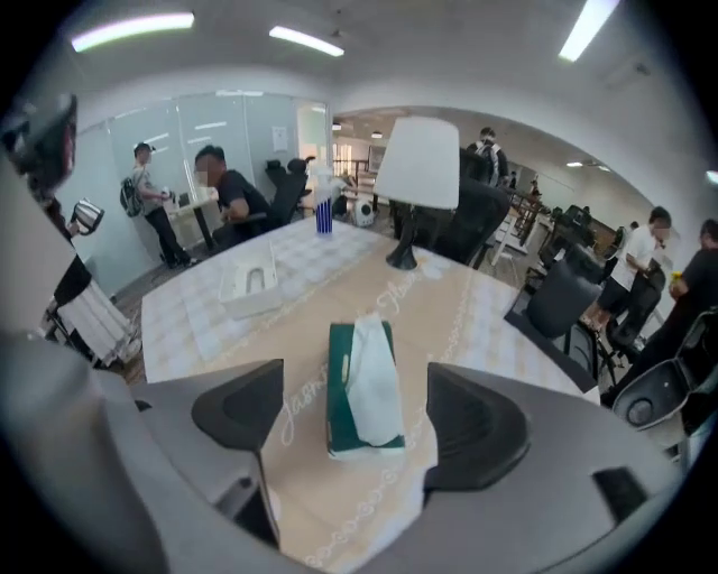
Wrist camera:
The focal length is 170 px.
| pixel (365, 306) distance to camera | 36.2 centimetres. |
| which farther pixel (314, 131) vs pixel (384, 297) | Pixel (314, 131). |
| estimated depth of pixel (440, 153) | 27.0 centimetres. |
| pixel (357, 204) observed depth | 248.2 centimetres. |
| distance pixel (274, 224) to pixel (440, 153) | 118.1 centimetres. |
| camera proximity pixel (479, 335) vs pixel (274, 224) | Pixel (479, 335). |
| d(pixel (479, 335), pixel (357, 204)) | 256.0 centimetres. |
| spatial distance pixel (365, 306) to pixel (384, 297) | 5.3 centimetres. |
